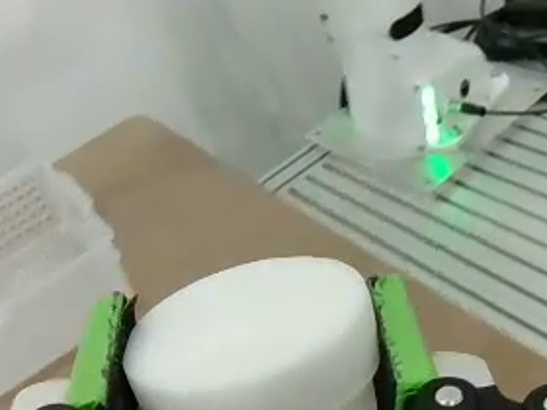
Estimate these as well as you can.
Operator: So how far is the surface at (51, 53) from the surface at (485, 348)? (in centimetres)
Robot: 118.1 centimetres or so.
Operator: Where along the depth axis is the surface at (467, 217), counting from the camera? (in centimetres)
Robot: Roughly 73.0 centimetres from the viewpoint.
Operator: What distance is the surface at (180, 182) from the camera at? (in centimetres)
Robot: Close to 70.2 centimetres.
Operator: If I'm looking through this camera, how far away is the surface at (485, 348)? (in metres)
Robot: Estimated at 0.429 metres.
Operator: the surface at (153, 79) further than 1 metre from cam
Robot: Yes.
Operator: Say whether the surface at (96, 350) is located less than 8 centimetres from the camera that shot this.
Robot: No.
